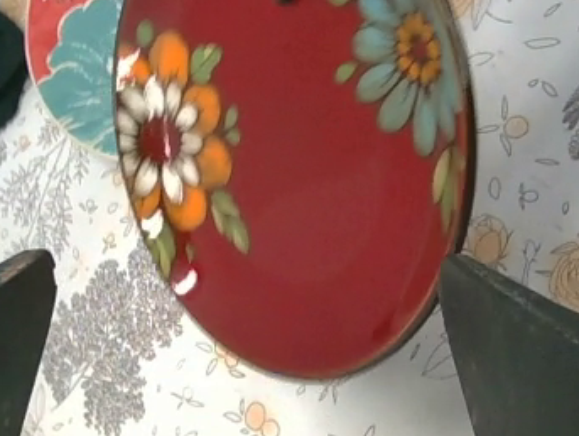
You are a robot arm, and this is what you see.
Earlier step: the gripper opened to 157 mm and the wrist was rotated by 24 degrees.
Prompt: Find out if the spot at pixel (176,259) is farther than 34 centimeters from the camera
Format: JSON
Response: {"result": false}

Prompt: Distance from camera: which is greater, the spot at pixel (215,406) or the spot at pixel (514,179)? Format: JSON
Response: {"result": "spot at pixel (215,406)"}

Prompt: I'd like the distance from the camera to the small red floral plate located at (299,149). Report lengths in cm. Format: JSON
Response: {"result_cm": 20.9}

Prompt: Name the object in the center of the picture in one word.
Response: Plate

Prompt: I'd like to know the distance between the spot at pixel (215,406) and the small red floral plate located at (299,149). Report lengths in cm. Format: JSON
Response: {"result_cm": 16.6}

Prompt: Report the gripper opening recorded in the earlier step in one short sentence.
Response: The gripper opened to 157 mm.

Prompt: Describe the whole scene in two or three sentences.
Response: A glossy red oval-looking item painted with orange, white and blue flowers fills the middle of the view. Part of a round teal and red piece shows behind it at the upper left. Dark gripper fingers reach in from the left and right edges, over a pale botanical print.

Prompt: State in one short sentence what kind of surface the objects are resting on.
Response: They are resting on a white surface printed with flowers and leaves.

